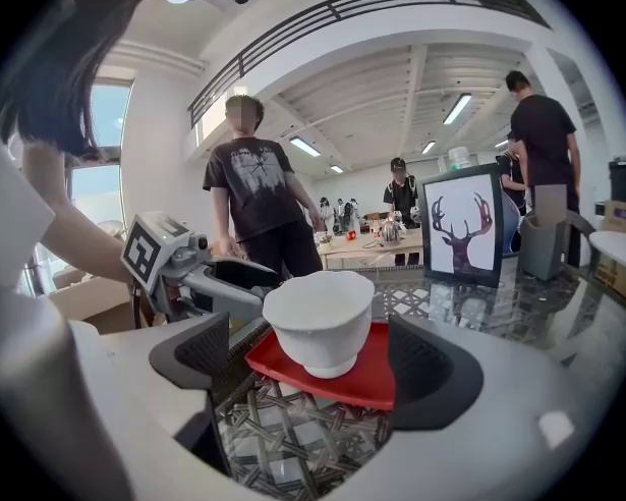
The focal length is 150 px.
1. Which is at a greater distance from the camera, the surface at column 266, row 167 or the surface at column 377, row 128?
Of the surface at column 266, row 167 and the surface at column 377, row 128, the one farther from the camera is the surface at column 377, row 128.
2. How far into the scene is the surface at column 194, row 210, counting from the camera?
The picture puts the surface at column 194, row 210 at a depth of 8 feet.
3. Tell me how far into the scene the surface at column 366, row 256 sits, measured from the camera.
From the lens, the surface at column 366, row 256 is about 4 feet away.
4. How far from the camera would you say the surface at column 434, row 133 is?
Looking through the camera, the surface at column 434, row 133 is about 9 feet away.
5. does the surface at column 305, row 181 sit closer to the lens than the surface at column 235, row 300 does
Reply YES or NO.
NO
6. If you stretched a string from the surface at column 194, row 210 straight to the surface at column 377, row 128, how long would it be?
The 3D distance between the surface at column 194, row 210 and the surface at column 377, row 128 comes to 14 feet.
